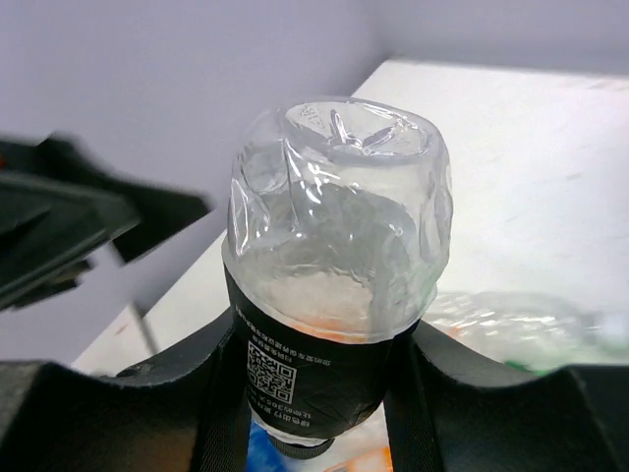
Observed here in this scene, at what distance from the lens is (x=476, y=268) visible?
43.2 cm

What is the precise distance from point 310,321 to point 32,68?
0.65 meters

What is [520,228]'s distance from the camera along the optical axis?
0.43 meters

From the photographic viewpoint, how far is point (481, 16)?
1.937 feet

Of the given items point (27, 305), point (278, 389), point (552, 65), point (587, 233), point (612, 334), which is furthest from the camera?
point (552, 65)

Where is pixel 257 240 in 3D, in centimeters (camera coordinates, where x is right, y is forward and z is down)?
(-1.7, 10.0, 0.0)

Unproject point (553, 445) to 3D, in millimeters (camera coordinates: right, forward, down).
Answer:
(24, 40, 21)

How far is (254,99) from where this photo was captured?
0.72 metres

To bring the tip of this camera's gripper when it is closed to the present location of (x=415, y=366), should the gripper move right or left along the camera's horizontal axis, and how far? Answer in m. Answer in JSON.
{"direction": "right", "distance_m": 0.022}

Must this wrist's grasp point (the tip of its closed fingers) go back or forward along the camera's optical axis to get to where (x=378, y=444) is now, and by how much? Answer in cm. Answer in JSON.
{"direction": "forward", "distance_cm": 22.8}

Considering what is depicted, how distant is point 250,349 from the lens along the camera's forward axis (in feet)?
0.34

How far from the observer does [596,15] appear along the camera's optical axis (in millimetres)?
475

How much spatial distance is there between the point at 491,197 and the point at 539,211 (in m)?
0.06

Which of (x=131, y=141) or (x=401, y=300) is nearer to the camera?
(x=401, y=300)

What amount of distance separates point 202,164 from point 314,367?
0.68 meters

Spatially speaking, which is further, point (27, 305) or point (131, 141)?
point (131, 141)

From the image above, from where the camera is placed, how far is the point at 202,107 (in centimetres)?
67.7

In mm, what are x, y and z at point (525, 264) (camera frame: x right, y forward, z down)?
(215, 407, 23)

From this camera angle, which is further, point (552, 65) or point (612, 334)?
point (552, 65)

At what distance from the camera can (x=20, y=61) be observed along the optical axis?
0.52 meters

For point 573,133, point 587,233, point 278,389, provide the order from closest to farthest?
point 278,389 < point 587,233 < point 573,133

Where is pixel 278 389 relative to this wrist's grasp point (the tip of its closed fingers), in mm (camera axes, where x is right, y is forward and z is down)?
(-11, -44, 23)

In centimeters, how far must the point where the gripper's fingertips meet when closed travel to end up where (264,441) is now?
28.9

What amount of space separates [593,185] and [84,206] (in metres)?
0.47

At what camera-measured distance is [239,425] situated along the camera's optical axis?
0.10 m

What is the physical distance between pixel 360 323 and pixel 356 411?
1.40 inches

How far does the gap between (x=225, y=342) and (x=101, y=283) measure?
71.6 centimetres
